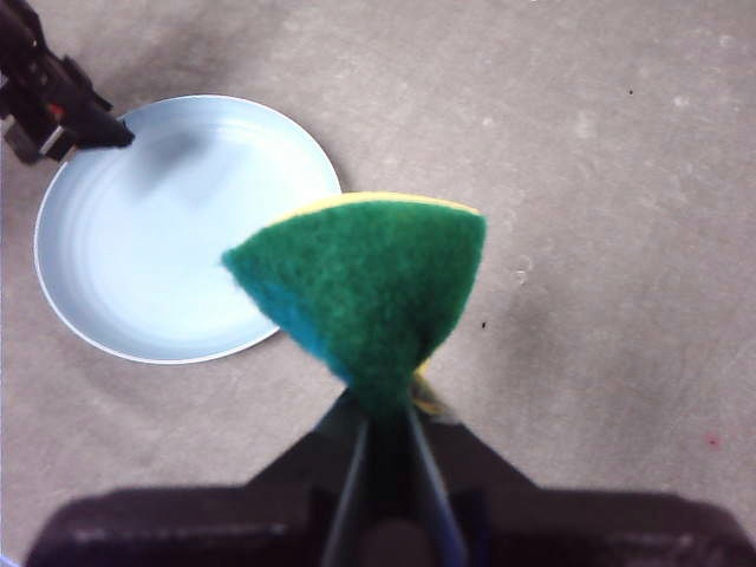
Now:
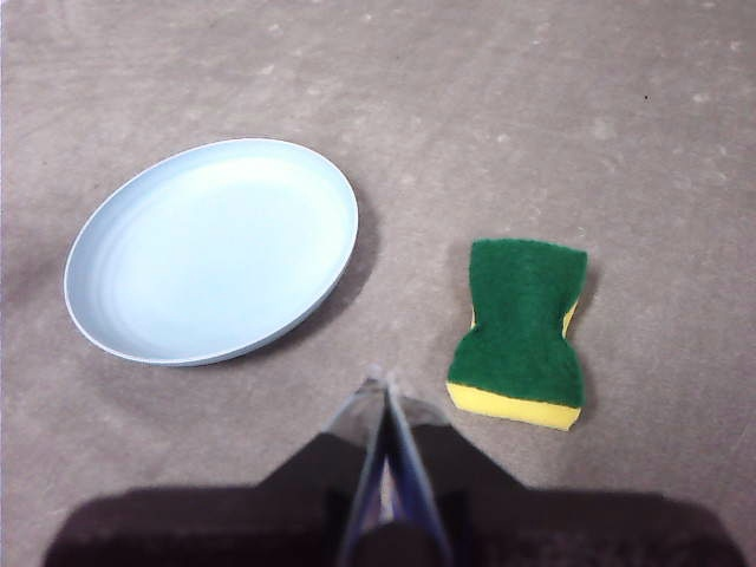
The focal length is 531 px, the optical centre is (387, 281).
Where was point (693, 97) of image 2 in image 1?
[674, 99]
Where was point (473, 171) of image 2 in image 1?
[455, 160]
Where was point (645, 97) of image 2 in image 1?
[630, 92]
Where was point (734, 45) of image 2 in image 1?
[723, 39]
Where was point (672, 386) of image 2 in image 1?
[604, 406]
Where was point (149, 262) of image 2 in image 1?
[121, 233]
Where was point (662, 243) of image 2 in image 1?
[618, 265]
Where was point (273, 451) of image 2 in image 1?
[260, 444]
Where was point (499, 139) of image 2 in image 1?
[484, 124]
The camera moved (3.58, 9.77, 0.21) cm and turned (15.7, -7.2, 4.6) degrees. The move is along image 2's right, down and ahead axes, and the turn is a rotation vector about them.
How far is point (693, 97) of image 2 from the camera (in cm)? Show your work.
In image 1: (674, 99)
Lens distortion: small
With the camera's turn undone = (674, 99) rotated by (-15.7, 7.2, -4.6) degrees = (735, 219)
Disparity in y = 219 − 97 = 122 px
Pixels from centre = 219 − 281 = -62 px
Depth = (focal length × move down − pixels from centre × move ahead) / disparity = (531 × 9.77 − (-62) × 0.21) / 122 = (5187.87 − (-13.02)) / 122 = 5200.89 / 122 = 42.6 cm
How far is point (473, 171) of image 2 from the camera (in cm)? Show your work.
In image 1: (455, 160)
Lens distortion: small
With the camera's turn undone = (455, 160) rotated by (-15.7, 7.2, -4.6) degrees = (518, 299)
Disparity in y = 299 − 171 = 128 px
Pixels from centre = 299 − 281 = 18 px
Depth = (focal length × move down − pixels from centre × move ahead) / disparity = (531 × 9.77 − 18 × 0.21) / 128 = (5187.87 − 3.78) / 128 = 5184.09 / 128 = 40.5 cm
